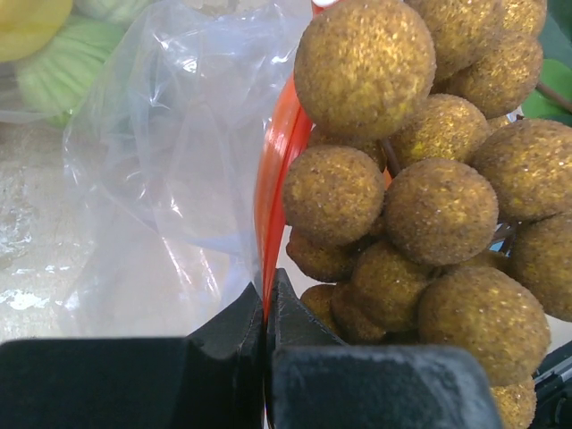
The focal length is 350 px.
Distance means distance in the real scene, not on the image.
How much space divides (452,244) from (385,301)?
0.087 ft

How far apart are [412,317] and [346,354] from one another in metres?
0.070

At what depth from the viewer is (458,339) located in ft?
0.257

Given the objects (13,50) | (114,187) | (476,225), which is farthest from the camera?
(114,187)

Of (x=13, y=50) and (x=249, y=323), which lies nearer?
(x=249, y=323)

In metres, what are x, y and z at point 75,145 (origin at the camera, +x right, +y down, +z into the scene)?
(-0.194, -0.065, 0.311)

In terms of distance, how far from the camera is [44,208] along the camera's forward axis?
29.6 centimetres

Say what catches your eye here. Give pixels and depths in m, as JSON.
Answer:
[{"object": "bag", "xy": [170, 179], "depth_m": 0.343}]

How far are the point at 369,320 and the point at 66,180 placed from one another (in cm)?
30.8

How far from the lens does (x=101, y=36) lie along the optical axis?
259 millimetres

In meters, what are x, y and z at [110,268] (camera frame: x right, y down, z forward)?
(-0.161, 0.045, 0.308)

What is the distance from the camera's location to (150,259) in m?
0.323

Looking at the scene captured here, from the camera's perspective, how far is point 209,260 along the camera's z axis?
34.4 cm

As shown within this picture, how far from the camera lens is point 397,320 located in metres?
0.096

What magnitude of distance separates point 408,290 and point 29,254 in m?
0.317

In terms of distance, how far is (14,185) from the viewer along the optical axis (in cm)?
29.1

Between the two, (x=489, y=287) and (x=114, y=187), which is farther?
(x=114, y=187)

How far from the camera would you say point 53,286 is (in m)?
0.290
